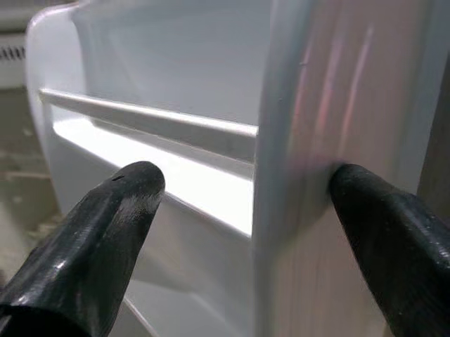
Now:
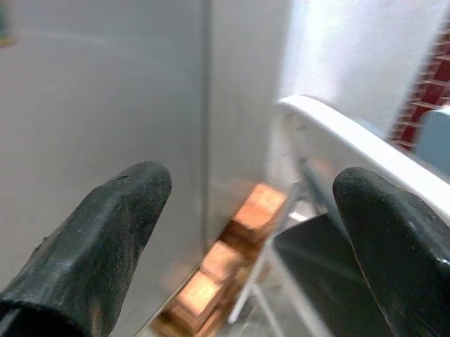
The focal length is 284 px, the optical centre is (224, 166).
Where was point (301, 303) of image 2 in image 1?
out of view
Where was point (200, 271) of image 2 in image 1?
out of view
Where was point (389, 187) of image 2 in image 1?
on the gripper
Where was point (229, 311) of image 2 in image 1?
out of view
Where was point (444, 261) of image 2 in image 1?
on the gripper
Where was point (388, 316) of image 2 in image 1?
on the gripper
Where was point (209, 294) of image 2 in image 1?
out of view
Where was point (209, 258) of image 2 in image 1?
out of view
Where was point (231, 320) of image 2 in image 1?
out of view
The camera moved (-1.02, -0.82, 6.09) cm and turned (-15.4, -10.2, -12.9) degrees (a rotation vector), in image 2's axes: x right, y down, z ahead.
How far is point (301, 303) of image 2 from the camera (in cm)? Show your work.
In image 1: out of view, so can't triangulate
Depth by eye ≈ 46.7 cm
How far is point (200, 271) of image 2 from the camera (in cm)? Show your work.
In image 1: out of view, so can't triangulate
Depth by eye ≈ 72.9 cm
